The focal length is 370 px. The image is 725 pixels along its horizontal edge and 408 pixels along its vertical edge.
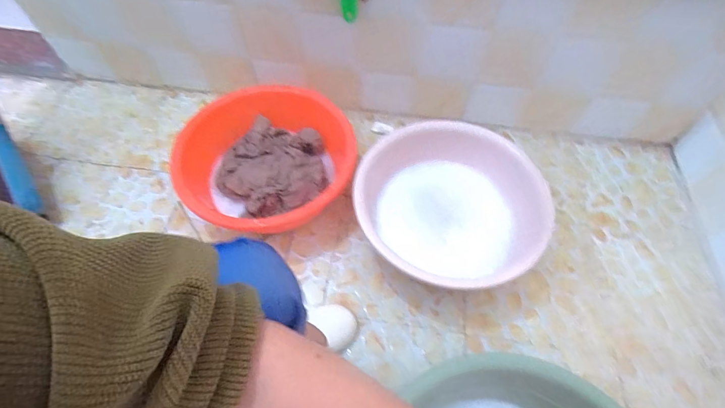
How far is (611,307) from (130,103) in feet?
4.552

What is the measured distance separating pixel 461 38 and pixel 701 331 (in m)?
0.807

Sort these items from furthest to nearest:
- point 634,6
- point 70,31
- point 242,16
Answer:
point 70,31, point 242,16, point 634,6

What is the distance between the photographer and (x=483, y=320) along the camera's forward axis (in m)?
0.780

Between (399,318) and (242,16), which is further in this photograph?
(242,16)

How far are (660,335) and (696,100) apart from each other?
0.578 meters

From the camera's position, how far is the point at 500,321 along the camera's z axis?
0.778 m

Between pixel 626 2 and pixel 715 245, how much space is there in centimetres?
58.6

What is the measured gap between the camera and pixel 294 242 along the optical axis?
0.862 metres

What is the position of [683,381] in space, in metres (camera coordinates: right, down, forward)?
(0.625, 0.346, 0.715)

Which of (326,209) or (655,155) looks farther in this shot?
(655,155)

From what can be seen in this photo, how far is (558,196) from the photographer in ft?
3.078

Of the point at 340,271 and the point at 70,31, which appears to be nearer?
the point at 340,271

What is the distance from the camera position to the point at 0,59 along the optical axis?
3.933 ft

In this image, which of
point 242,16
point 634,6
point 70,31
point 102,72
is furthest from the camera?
point 102,72

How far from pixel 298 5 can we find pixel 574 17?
23.99 inches

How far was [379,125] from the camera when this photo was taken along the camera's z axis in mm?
1064

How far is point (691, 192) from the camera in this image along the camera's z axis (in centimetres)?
92.7

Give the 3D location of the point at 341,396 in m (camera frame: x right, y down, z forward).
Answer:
(-0.013, 0.122, 0.234)

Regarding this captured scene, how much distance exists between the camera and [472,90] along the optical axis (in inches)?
38.54

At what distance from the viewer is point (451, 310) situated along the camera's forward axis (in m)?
0.786

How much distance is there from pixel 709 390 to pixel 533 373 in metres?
0.443

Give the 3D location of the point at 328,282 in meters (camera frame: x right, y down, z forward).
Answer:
(-0.077, 0.176, 0.827)
